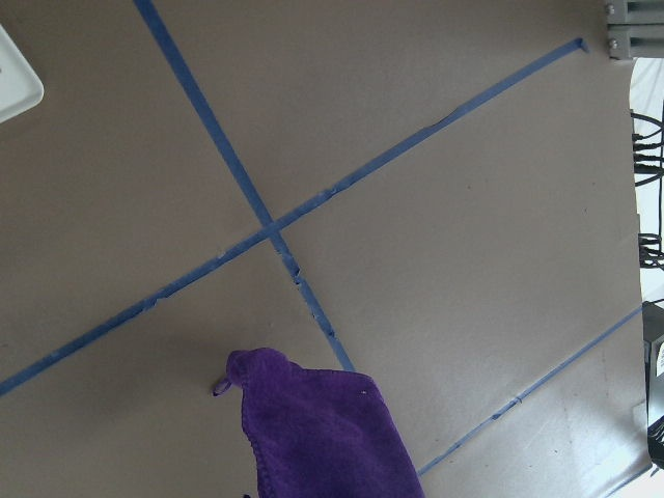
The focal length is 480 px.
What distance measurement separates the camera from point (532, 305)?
574 mm

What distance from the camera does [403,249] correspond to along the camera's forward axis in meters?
0.459

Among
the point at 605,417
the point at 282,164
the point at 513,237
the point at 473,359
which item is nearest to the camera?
the point at 282,164

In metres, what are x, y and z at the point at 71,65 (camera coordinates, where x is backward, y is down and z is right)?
(-0.295, -0.114, -0.160)

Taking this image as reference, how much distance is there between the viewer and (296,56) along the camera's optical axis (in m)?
0.350

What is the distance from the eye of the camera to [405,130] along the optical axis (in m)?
0.411

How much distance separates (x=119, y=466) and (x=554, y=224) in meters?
0.496

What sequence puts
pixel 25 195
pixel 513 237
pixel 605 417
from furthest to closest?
pixel 605 417 → pixel 513 237 → pixel 25 195

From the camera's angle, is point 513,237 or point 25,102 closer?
point 25,102

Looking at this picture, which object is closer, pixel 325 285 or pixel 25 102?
pixel 25 102

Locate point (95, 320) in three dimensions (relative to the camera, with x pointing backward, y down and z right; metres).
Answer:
(-0.360, 0.051, -0.176)

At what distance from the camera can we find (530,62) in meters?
0.440

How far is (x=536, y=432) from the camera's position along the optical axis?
2.241 feet

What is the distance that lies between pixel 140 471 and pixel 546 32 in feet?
1.757

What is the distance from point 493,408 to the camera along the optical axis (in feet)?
2.026

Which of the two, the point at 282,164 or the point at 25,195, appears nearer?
the point at 25,195

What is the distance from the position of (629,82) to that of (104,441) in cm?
60.9

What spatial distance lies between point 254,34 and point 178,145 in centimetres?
9.3

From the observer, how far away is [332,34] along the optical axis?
356 millimetres

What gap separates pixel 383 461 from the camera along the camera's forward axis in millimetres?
326

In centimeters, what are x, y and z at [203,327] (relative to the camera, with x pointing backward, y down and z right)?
(-40.0, 6.3, -10.7)

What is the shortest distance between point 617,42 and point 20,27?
1.608 ft

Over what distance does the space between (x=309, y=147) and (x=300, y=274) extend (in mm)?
110
